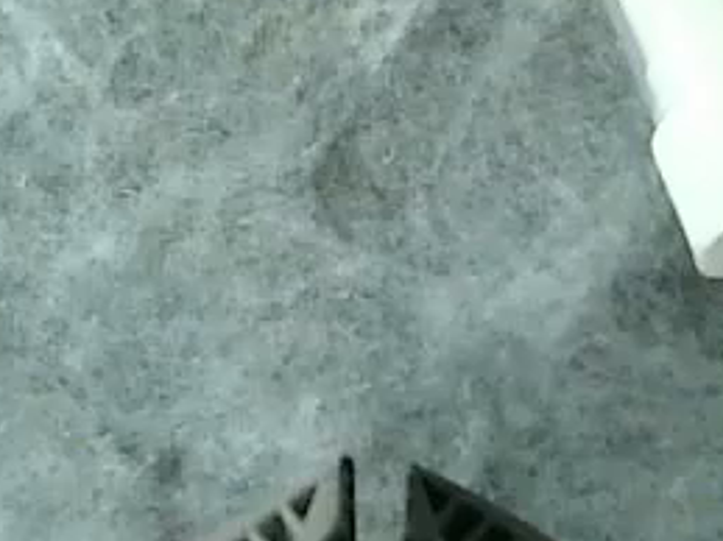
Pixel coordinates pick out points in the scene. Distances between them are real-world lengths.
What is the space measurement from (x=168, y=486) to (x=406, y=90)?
61mm

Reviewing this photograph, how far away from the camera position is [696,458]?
0.489 ft

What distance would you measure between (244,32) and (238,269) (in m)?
0.035

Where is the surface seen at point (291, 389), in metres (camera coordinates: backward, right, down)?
(-0.162, -0.009, 0.015)

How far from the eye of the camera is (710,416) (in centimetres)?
15.0

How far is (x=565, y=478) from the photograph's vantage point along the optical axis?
152mm

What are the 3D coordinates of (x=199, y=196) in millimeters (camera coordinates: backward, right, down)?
(-174, -22, -10)

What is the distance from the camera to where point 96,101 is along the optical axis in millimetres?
182

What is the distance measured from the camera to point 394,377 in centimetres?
15.9

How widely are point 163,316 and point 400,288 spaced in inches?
1.26

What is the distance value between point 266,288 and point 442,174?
2.8cm

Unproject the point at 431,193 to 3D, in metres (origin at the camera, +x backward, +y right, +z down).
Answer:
(-0.165, 0.009, -0.010)

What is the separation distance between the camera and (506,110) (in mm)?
167

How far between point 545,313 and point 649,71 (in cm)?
3.3

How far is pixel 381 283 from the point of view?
16.4cm

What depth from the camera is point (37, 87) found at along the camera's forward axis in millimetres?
185

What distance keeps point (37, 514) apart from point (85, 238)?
3.7cm

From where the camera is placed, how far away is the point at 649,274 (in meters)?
0.155
